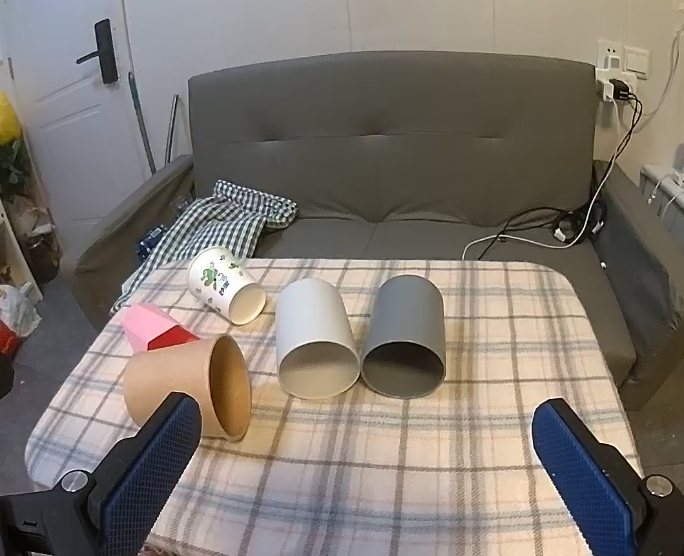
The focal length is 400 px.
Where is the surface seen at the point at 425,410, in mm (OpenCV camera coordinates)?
(69, 111, 315)

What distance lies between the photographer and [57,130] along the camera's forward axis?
53.13 inches

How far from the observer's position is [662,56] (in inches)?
27.59

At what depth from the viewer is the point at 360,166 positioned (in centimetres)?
100.4

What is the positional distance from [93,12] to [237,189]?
0.96 m

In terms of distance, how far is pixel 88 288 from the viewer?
81.8cm

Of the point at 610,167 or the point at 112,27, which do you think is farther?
the point at 112,27

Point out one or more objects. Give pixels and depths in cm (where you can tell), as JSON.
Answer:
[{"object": "plaid-covered table", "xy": [497, 494], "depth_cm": 24.0}, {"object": "kraft paper cup", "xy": [188, 387]}]

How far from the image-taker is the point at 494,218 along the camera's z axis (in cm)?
96.1

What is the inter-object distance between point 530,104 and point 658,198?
45.0 cm

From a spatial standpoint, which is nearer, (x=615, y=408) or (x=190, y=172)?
(x=615, y=408)

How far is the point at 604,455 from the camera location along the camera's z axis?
6.9cm

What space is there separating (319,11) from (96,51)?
33.79 inches

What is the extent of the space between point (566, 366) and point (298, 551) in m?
0.29

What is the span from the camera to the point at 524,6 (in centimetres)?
76.8

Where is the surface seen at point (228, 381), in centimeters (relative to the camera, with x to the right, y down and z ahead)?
(-9.9, 8.9, 32.9)

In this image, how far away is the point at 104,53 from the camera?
1.09 metres

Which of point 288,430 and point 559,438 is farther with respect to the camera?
point 288,430
